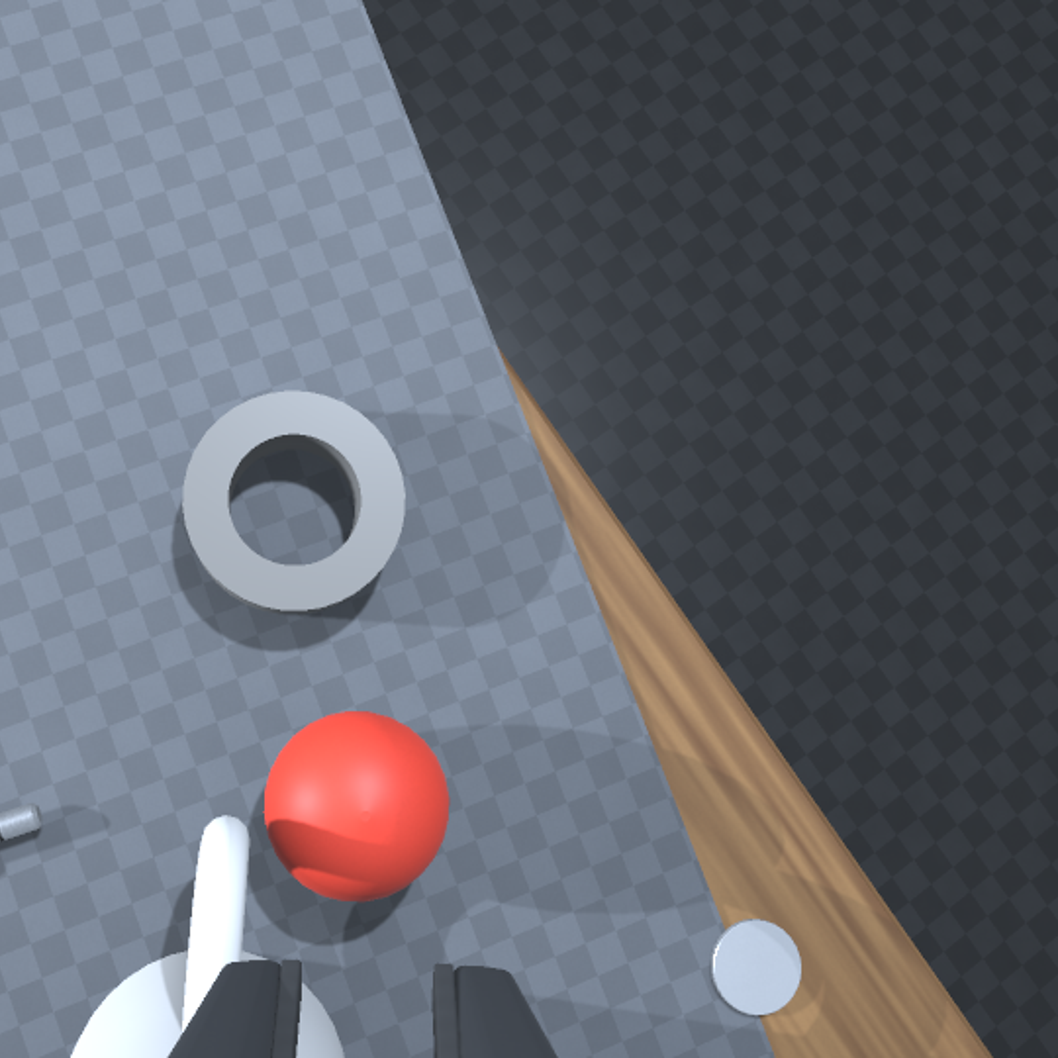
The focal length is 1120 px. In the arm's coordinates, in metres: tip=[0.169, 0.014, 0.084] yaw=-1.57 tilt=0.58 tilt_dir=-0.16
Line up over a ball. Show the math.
Ball: at (355, 806)
Where the gripper would land: (316, 837)
Error right in the picture: about 0.008 m
Error up in the picture: about 0.007 m
Picture right, in the arm's axes = (cos(yaw), sin(yaw)) = (cos(-1.57), sin(-1.57)) = (0.001, -1.000)
Picture up, in the arm's axes = (-sin(yaw), cos(yaw)) = (1.000, 0.001)
Move = error right * picture right + error up * picture up = 0.008 * (0.001, -1.000) + 0.007 * (1.000, 0.001) = (0.007, -0.008) m
Goal = tip + move = (0.169, 0.014) + (0.007, -0.008) = (0.176, 0.006) m
Distance to move = sqrt(0.007^2 + (-0.008)^2) = 0.011 m
Lined up before moving (within 0.02 m)? 0.011 < 0.02, so yes
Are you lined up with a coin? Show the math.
Coin: at (755, 966)
Where the gripper would land: (316, 837)
Error right in the picture: about 0.114 m
Error up in the picture: about -0.036 m
Picture right, in the arm's axes = (cos(yaw), sin(yaw)) = (cos(-1.57), sin(-1.57)) = (0.001, -1.000)
Picture up, in the arm's axes = (-sin(yaw), cos(yaw)) = (1.000, 0.001)
Move = error right * picture right + error up * picture up = 0.114 * (0.001, -1.000) + (-0.036) * (1.000, 0.001) = (-0.036, -0.114) m
Goal = tip + move = (0.169, 0.014) + (-0.036, -0.114) = (0.133, -0.100) m
Distance to move = sqrt((-0.036)^2 + (-0.114)^2) = 0.120 m
Lined up (within 0.02 m)? 0.120 >= 0.02, so no
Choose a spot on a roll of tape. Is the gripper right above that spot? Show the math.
Roll of tape: at (314, 435)
Where the gripper would land: (316, 837)
Error right in the picture: about -0.002 m
Error up in the picture: about 0.092 m
Picture right, in the arm's axes = (cos(yaw), sin(yaw)) = (cos(-1.57), sin(-1.57)) = (0.001, -1.000)
Picture up, in the arm's axes = (-sin(yaw), cos(yaw)) = (1.000, 0.001)
Move = error right * picture right + error up * picture up = -0.002 * (0.001, -1.000) + 0.092 * (1.000, 0.001) = (0.092, 0.002) m
Goal = tip + move = (0.169, 0.014) + (0.092, 0.002) = (0.261, 0.016) m
Distance to move = sqrt(0.092^2 + 0.002^2) = 0.092 m
Lined up (within 0.02 m)? 0.092 >= 0.02, so no
